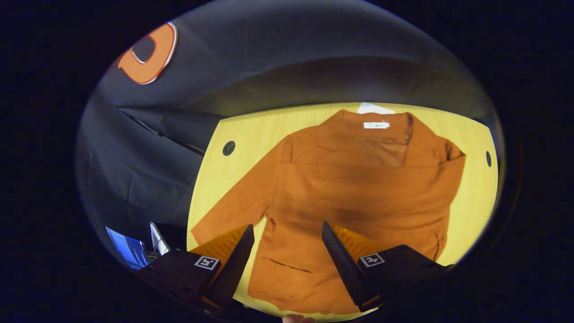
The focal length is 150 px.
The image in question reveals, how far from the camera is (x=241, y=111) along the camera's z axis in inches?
16.36

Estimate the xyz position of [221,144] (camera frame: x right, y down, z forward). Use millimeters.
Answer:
(-235, -83, 464)

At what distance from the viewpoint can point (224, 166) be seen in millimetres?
414

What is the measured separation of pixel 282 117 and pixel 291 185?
8.92 inches

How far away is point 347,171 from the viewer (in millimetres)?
240

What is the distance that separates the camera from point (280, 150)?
1.081ft

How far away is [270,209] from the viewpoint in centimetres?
27.7

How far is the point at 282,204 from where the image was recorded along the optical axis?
0.889ft

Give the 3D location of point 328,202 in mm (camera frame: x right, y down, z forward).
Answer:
(70, 73, 234)

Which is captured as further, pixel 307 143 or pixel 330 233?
pixel 307 143

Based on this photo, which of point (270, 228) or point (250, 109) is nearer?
point (270, 228)

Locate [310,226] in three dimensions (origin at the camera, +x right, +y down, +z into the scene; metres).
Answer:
(0.041, 0.129, 0.241)

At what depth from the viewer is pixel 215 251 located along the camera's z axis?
8.1 cm

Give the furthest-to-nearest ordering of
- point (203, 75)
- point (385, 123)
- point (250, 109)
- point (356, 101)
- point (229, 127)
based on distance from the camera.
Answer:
point (229, 127) > point (250, 109) > point (356, 101) > point (385, 123) > point (203, 75)

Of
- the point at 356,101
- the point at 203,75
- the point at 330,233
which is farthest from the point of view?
the point at 356,101

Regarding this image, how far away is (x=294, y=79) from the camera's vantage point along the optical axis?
0.230 meters

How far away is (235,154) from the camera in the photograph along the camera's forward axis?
0.409 m

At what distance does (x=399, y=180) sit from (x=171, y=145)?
821 millimetres

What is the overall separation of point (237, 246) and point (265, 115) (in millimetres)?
413

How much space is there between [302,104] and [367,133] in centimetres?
19.6

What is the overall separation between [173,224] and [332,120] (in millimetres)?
1162

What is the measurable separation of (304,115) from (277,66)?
186 millimetres

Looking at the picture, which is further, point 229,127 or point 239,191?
point 229,127
